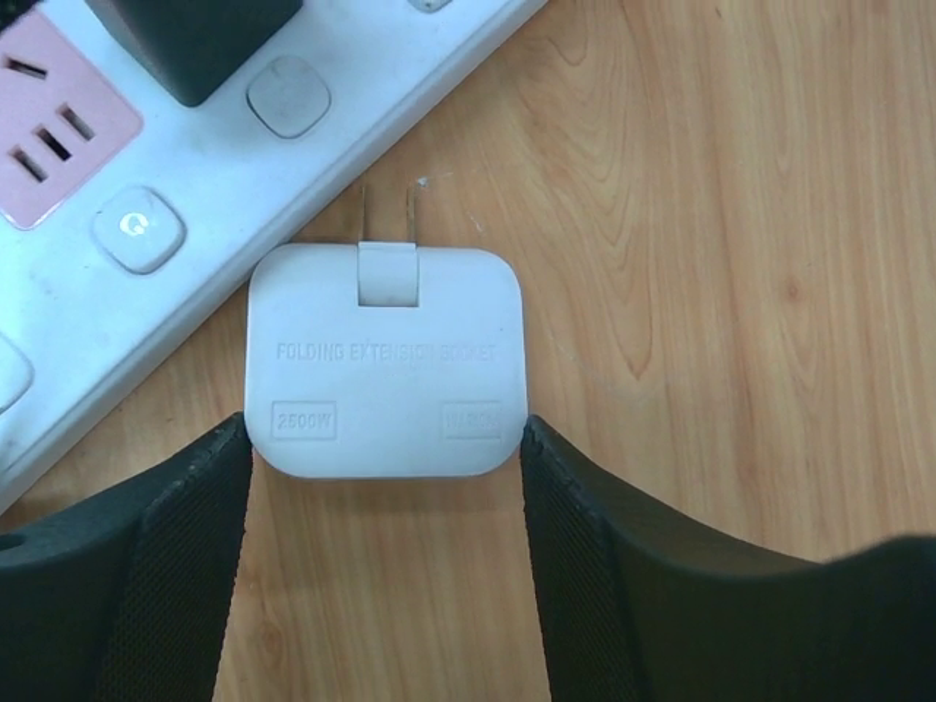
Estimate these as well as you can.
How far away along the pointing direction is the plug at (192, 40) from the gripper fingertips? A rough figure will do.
3 centimeters
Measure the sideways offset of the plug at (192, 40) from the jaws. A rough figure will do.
left by 3 centimeters
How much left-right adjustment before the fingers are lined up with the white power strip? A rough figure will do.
left by 5 centimeters
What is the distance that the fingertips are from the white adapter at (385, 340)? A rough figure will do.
2 centimeters
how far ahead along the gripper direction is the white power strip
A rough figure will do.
2 centimeters
